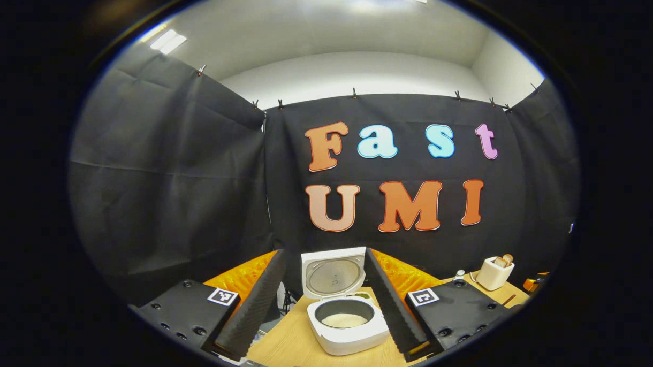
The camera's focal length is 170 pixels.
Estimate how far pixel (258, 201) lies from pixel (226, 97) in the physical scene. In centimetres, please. 78.5 cm
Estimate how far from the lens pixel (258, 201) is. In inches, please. 40.8 in
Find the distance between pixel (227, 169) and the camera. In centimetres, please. 81.0 cm
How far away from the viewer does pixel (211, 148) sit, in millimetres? 701 mm
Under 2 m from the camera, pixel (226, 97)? Yes
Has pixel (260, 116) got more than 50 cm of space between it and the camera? Yes
